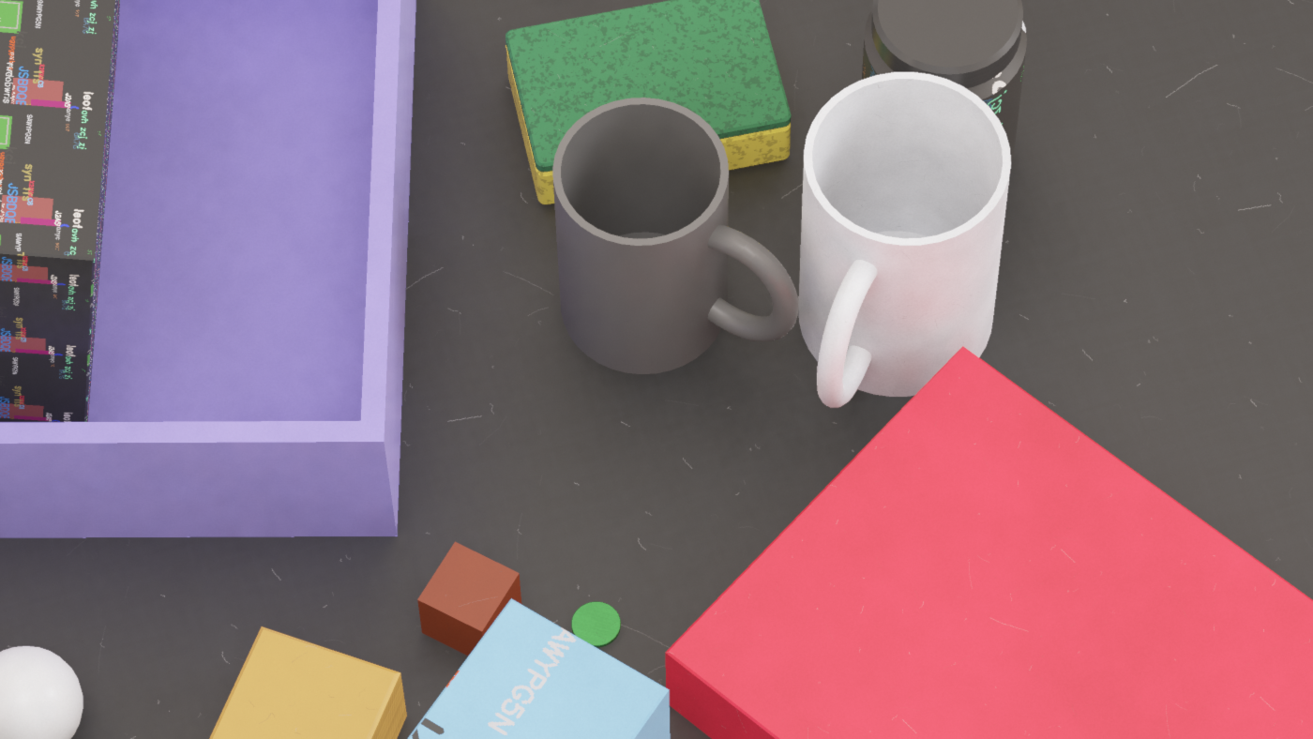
(1) i need the depth for the coin located at 596,624
Solution: ~1.59 m
(2) i need the depth for the spot at 64,427
Solution: ~1.56 m
(3) i need the depth for the mug located at 899,188
Solution: ~1.65 m
(4) i need the depth for the sponge located at 652,62
Solution: ~1.69 m
(5) i need the depth for the spot at 392,727
Solution: ~1.56 m
